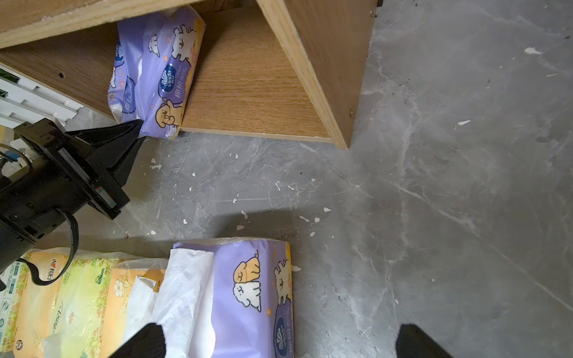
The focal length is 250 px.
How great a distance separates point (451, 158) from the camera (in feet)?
0.69

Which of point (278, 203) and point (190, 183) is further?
point (190, 183)

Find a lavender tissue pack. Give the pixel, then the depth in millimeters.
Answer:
(154, 71), 275 millimeters

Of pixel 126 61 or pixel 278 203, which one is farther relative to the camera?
pixel 126 61

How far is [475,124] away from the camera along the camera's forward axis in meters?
0.21

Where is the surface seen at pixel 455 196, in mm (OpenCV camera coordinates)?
(133, 14, 201)

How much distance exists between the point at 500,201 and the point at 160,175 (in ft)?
1.17

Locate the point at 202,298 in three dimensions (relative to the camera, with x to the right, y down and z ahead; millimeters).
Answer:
(-66, 88, 186)

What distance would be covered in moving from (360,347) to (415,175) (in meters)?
0.14

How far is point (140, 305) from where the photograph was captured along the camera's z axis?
0.21 metres

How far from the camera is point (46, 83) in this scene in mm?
266

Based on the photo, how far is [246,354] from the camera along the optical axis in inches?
6.54

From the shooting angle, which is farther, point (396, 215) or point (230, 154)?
point (230, 154)

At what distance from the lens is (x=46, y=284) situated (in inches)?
10.98

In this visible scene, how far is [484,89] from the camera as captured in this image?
21.3 cm

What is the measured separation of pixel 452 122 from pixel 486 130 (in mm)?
24

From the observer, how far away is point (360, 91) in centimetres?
24.8

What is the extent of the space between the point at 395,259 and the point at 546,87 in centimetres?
16.4
